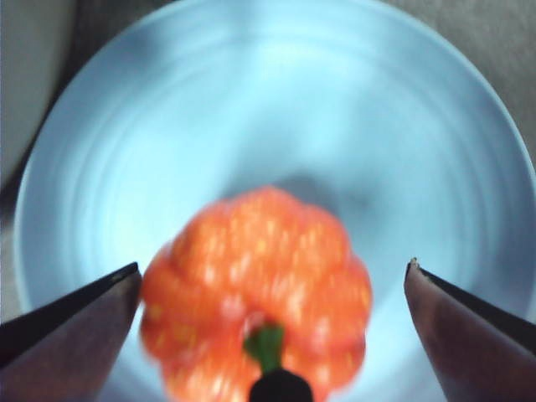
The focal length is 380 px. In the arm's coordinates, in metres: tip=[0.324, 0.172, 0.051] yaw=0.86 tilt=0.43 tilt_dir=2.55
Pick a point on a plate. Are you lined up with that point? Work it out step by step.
Plate: at (337, 102)
Going straight down, the gripper lands at: (274, 272)
Gap right in the picture ≈ 0.026 m
Gap up in the picture ≈ 0.071 m
Picture right, in the arm's axes = (cos(yaw), sin(yaw)) = (cos(0.86), sin(0.86)) = (0.652, 0.758)
Picture up, in the arm's axes = (-sin(yaw), cos(yaw)) = (-0.758, 0.652)
Move = gap right × picture right + gap up × picture up = 0.026 × (0.652, 0.758) + 0.071 × (-0.758, 0.652) = (-0.037, 0.066) m
Goal = tip + move = (0.324, 0.172) + (-0.037, 0.066) = (0.287, 0.238) m
Distance to move = √((-0.037)² + 0.066²) = 0.076 m
Lined up (within 0.02 m)? 0.076 ≥ 0.02, so no
